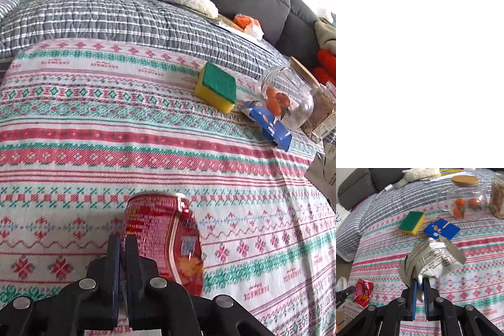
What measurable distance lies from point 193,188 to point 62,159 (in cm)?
13.3

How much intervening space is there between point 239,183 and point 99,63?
254 millimetres

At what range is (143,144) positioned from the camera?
0.729 feet

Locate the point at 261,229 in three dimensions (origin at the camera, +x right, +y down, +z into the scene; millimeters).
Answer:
(113, 68, 228)

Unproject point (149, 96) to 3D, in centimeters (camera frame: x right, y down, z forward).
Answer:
(-2.2, -9.7, 27.5)

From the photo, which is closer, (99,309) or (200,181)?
(99,309)

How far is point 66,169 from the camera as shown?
0.566 feet

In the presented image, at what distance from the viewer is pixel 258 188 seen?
263 mm

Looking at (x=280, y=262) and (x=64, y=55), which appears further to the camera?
(x=64, y=55)

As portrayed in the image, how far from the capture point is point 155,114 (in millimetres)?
258

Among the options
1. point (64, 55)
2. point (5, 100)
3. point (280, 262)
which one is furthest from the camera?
point (64, 55)

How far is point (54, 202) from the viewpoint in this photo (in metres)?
0.152

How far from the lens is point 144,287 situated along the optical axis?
0.075 m

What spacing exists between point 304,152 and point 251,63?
24.7 cm

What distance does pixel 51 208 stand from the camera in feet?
0.487

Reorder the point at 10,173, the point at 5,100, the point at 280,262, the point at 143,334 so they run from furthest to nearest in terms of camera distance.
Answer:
the point at 280,262, the point at 5,100, the point at 10,173, the point at 143,334

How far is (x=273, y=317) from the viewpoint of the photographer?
170mm

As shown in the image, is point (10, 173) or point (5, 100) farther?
point (5, 100)

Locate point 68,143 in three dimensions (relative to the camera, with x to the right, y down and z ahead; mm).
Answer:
(-94, -25, 188)

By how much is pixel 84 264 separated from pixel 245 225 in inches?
6.72

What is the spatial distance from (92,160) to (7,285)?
0.435ft

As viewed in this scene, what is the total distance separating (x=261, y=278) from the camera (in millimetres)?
192

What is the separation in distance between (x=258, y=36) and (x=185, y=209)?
900 mm
